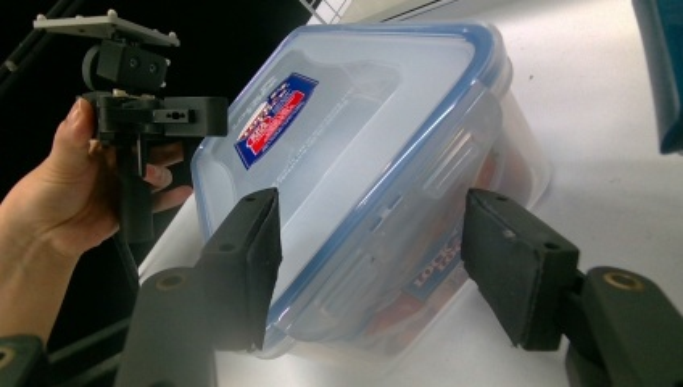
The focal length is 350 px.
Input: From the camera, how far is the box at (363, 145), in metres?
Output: Roughly 0.11 metres.
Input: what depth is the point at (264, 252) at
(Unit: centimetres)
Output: Around 8 centimetres.
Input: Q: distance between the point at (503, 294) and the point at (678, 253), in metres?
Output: Best guess: 0.07 metres.
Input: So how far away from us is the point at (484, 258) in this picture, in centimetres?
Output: Roughly 8 centimetres.
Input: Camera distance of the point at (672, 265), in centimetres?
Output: The camera is 10 centimetres from the point at (672, 265).
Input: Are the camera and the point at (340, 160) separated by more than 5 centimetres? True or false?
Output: true
